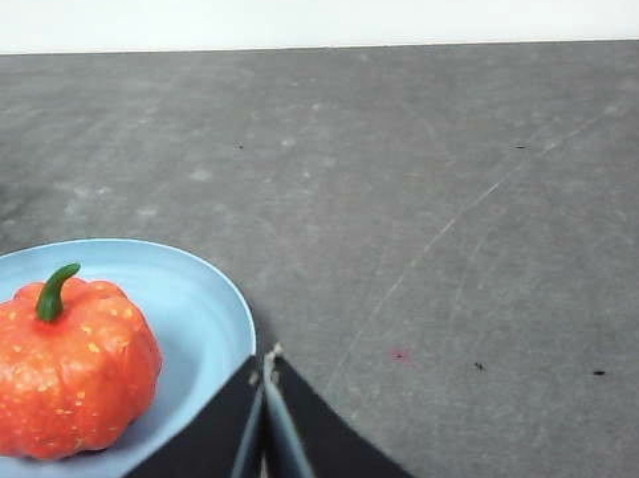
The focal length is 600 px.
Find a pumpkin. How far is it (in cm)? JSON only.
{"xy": [60, 370], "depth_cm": 22.7}
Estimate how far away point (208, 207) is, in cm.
42.5
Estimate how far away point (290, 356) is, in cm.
29.9
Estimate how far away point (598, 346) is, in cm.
28.9
